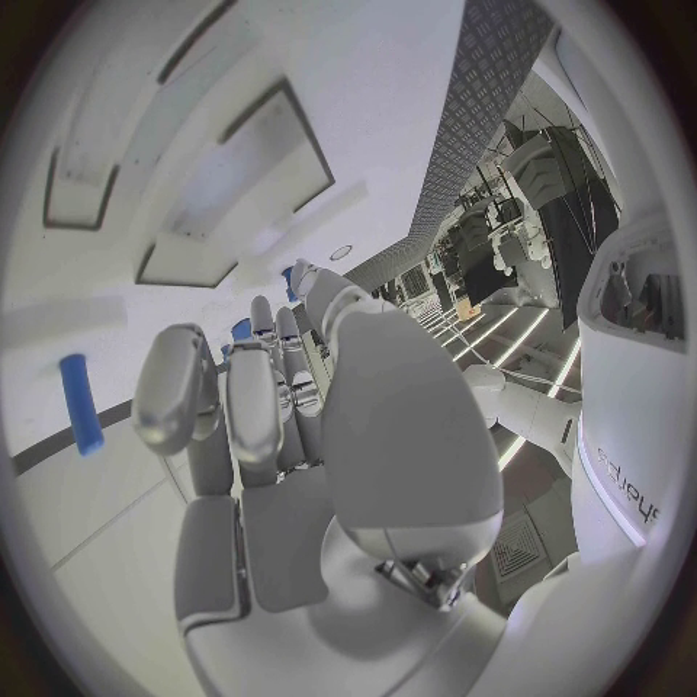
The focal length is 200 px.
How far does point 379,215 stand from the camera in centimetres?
13.9

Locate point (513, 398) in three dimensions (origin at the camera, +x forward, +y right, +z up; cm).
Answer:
(33.0, 38.1, -9.1)

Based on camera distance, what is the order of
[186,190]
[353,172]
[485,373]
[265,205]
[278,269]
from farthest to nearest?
1. [485,373]
2. [278,269]
3. [353,172]
4. [265,205]
5. [186,190]

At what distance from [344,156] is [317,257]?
0.289 ft

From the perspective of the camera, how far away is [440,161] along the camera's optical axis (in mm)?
101

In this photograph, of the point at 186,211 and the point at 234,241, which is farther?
the point at 234,241

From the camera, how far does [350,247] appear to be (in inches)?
6.60

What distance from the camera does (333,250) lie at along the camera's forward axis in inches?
6.07

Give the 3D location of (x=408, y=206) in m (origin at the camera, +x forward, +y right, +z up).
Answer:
(0.148, 0.058, 0.098)

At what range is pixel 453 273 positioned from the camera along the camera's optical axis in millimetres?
2652

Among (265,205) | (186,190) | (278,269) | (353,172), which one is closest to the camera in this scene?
(186,190)

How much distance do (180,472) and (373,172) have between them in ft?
4.108

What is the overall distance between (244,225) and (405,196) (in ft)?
0.400

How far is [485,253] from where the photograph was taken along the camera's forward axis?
2.038 metres

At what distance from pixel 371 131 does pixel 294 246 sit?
0.072m

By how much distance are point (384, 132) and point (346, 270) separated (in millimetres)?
168

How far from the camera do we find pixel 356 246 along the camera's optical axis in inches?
6.78

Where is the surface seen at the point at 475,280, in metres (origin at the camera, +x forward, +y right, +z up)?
(2.252, 1.833, 0.733)

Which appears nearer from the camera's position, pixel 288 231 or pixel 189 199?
pixel 189 199

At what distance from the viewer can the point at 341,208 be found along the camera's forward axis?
0.341ft

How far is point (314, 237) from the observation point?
0.119 metres

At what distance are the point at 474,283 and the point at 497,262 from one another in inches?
16.66

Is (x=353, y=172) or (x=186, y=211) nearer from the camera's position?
(x=186, y=211)
